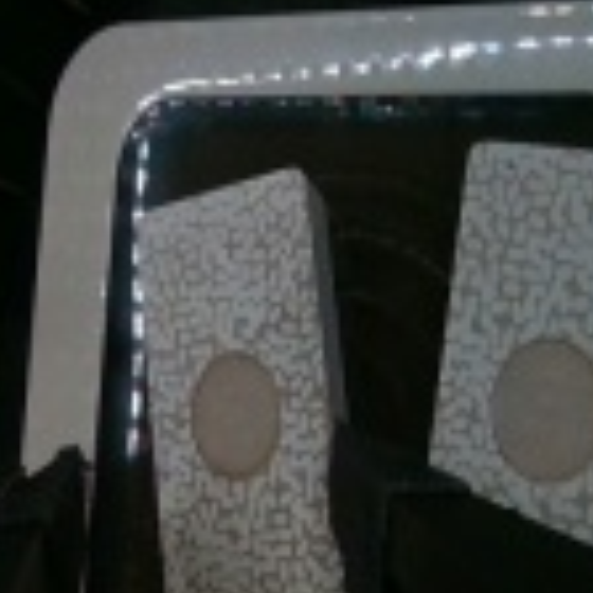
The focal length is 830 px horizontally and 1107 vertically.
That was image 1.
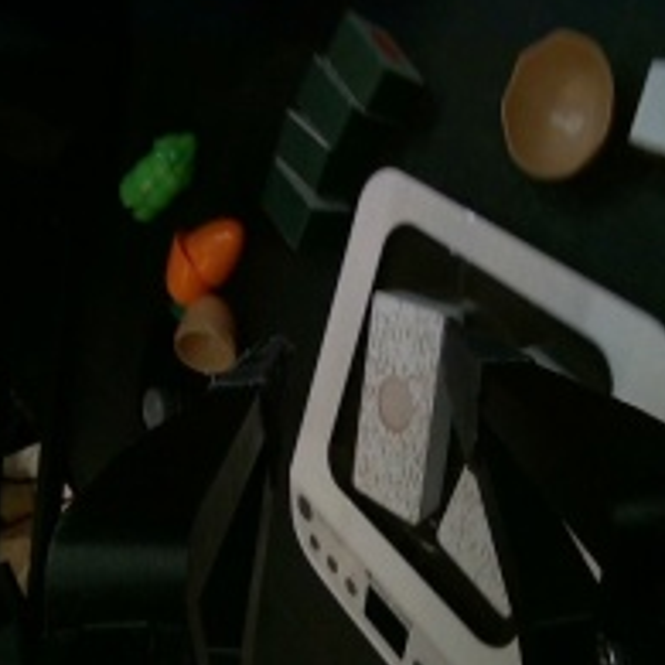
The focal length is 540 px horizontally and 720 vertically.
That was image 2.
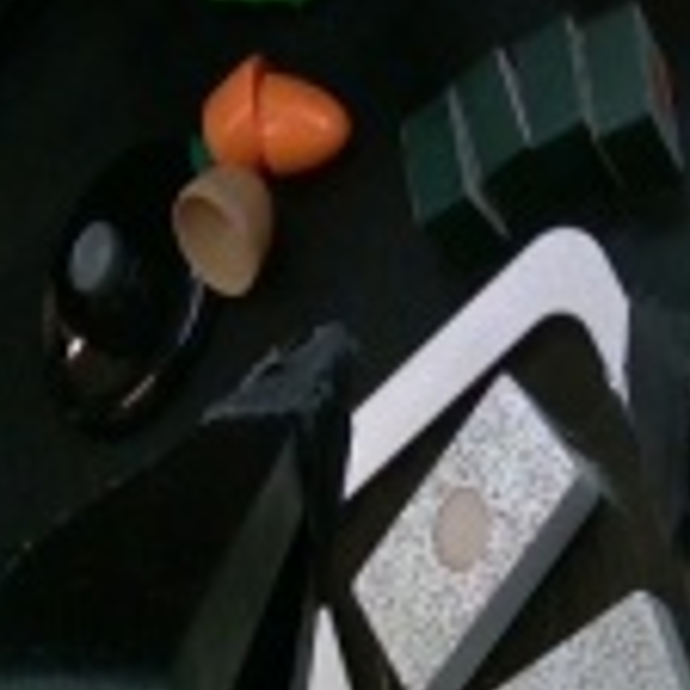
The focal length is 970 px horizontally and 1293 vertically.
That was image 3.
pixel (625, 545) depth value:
29 centimetres
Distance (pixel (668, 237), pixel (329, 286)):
15 centimetres
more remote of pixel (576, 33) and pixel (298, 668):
pixel (576, 33)
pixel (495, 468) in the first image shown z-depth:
15 centimetres
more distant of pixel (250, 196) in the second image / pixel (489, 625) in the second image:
pixel (250, 196) in the second image
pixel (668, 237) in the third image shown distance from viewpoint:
33 centimetres
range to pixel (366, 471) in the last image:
34 centimetres
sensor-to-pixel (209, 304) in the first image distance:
17 centimetres
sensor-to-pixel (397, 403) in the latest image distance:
34 centimetres
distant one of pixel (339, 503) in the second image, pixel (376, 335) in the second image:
pixel (339, 503) in the second image
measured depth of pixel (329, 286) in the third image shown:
42 centimetres
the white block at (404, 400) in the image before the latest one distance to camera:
23 centimetres
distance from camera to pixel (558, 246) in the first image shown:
15 centimetres
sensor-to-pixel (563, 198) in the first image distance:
15 centimetres
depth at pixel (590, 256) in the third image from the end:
15 centimetres
